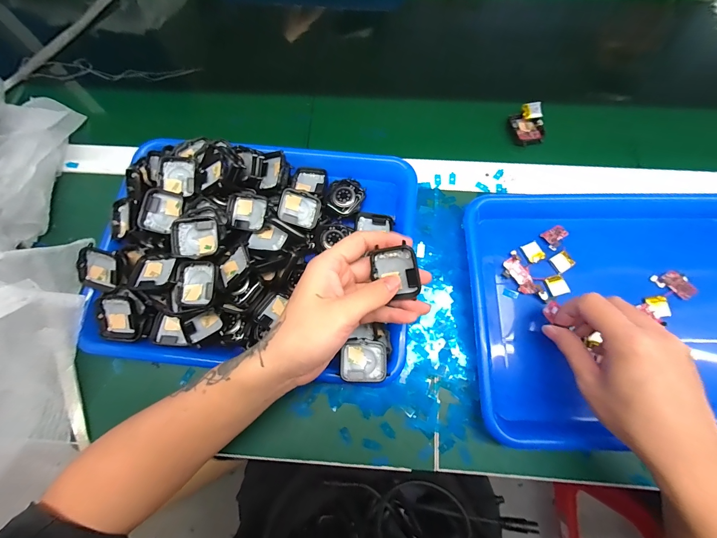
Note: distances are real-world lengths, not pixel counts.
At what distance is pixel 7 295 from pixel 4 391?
0.406 feet

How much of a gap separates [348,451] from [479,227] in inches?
10.57

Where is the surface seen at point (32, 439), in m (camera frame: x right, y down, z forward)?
(-0.325, 0.170, 0.312)

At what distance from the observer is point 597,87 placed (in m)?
0.949

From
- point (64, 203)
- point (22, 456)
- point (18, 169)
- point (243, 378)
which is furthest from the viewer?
point (64, 203)

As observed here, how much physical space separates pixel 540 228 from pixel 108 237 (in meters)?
0.475

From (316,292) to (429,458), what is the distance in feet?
0.669

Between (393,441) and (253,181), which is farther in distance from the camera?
(253,181)

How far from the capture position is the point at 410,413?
1.020ft

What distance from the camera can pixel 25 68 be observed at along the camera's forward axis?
1.443 ft

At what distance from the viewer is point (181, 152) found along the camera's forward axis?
34.4cm

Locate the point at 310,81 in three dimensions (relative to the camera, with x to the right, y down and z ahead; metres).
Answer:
(-0.156, -0.605, 1.012)

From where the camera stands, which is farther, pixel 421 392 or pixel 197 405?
pixel 421 392

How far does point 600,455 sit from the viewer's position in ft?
0.971

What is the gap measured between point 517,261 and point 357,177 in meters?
0.200

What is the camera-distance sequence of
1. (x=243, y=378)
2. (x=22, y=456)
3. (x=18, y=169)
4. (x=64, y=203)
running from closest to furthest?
(x=243, y=378)
(x=22, y=456)
(x=18, y=169)
(x=64, y=203)

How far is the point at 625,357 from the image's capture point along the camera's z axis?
223 mm

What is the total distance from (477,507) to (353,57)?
3.766 ft

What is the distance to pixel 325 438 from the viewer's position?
309mm

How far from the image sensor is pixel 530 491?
2.787 ft

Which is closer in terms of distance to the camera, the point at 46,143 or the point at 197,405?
the point at 197,405

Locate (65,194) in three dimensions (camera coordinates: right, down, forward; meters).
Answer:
(-0.369, -0.094, 0.395)

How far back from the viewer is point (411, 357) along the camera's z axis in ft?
1.068
